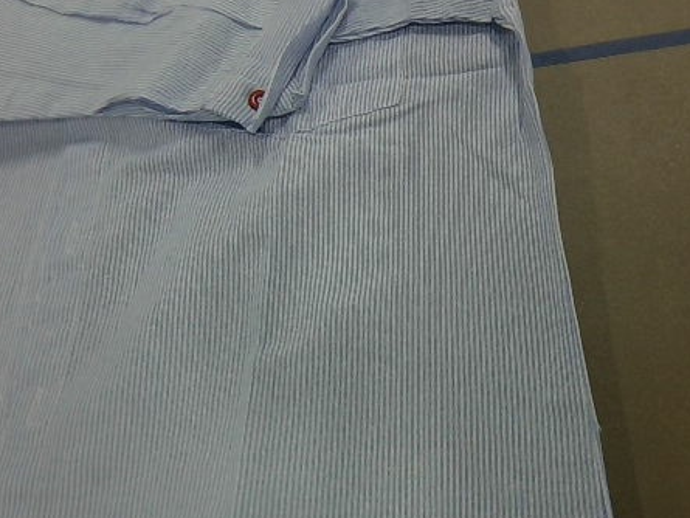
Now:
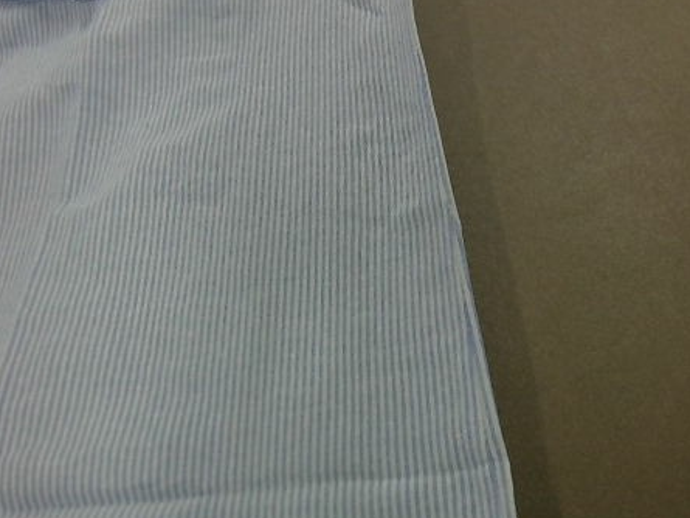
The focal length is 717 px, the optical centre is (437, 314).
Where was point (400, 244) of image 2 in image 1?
[546, 426]
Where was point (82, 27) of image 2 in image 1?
[257, 162]
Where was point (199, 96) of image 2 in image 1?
[369, 256]
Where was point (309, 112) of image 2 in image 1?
[465, 287]
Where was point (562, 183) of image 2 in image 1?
[674, 387]
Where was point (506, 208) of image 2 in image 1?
[629, 403]
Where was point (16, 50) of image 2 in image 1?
[199, 179]
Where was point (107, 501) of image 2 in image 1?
out of view
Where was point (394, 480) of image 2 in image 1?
out of view
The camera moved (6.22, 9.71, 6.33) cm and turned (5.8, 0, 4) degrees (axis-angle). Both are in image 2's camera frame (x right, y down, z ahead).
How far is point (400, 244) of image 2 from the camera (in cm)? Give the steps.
Same point in image 1: (546, 426)
Lens distortion: small
With the camera's turn undone = (546, 426) rotated by (-5.8, 0, -4) degrees = (559, 494)
Shift in y = 494 - 244 = 250 px
Pixels from centre = 494 - 314 = 180 px
Depth = (focal length · move down - pixels from centre · move ahead) / shift = (717 · 9.71 - 180 · 6.33) / 250 = (6962.07 - 1139.4) / 250 = 5822.67 / 250 = 23.3 cm
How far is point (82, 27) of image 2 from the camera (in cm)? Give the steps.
Same point in image 1: (257, 162)
Lens distortion: small
With the camera's turn undone = (257, 162) rotated by (-5.8, 0, -4) degrees = (252, 249)
Shift in y = 249 - 27 = 222 px
Pixels from centre = 249 - 314 = -65 px
Depth = (focal length · move down - pixels from centre · move ahead) / shift = (717 · 9.71 - (-65) · 6.33) / 222 = (6962.07 - (-411.45)) / 222 = 7373.52 / 222 = 33.2 cm
